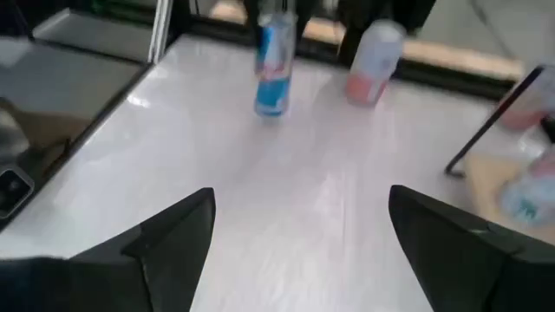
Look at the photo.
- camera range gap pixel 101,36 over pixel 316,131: 11.1 cm.
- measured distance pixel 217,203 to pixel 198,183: 3.9 cm.
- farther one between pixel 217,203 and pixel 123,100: Pixel 123,100.
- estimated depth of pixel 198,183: 36.5 cm.
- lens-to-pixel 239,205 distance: 35.1 cm.
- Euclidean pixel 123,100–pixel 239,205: 27.1 cm.
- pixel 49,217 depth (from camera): 31.7 cm.
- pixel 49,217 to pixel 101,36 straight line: 40.2 cm.
